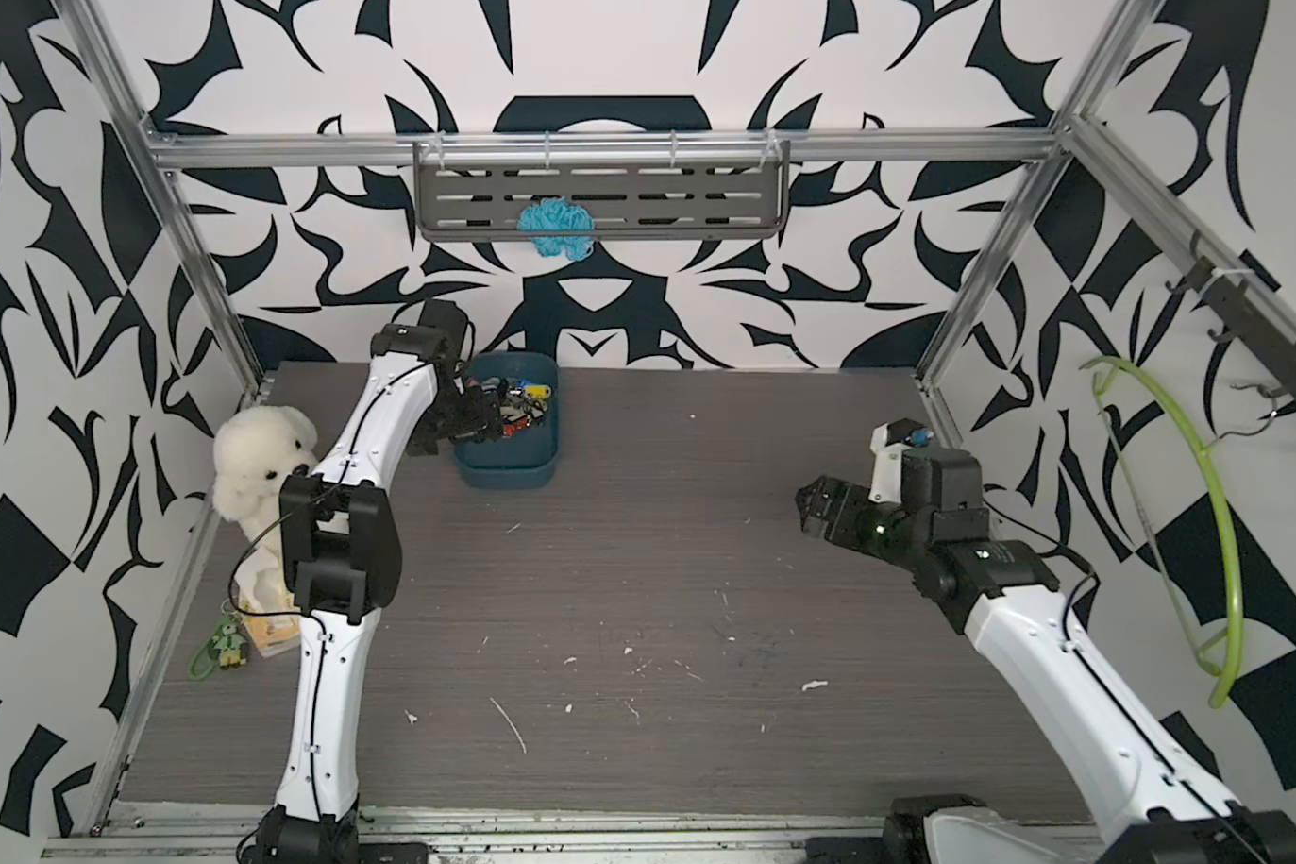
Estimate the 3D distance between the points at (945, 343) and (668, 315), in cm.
46.4
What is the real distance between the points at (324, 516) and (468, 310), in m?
0.582
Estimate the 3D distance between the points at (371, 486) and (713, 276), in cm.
70.0
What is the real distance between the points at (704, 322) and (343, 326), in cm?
60.1
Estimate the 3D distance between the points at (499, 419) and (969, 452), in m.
0.547
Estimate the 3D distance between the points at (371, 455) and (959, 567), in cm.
50.7
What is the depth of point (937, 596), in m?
0.582
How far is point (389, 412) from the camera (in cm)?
69.6
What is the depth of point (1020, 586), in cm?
54.9
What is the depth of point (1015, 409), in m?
1.057
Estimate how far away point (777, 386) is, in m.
1.234
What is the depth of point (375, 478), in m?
0.635
